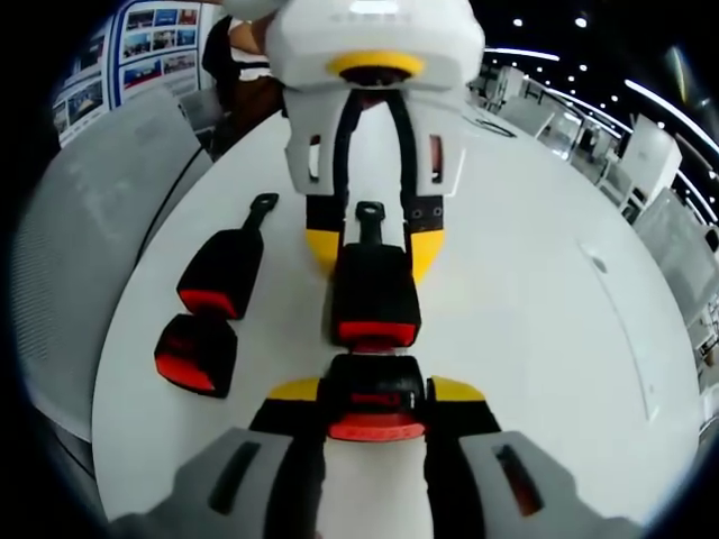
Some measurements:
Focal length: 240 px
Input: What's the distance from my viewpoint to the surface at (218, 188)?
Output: 25.9 centimetres
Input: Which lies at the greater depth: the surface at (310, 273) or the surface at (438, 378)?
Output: the surface at (310, 273)
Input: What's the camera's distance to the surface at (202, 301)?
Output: 12.9 centimetres
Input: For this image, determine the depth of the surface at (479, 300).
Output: 17.7 centimetres
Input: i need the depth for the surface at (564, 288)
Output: 19.6 centimetres
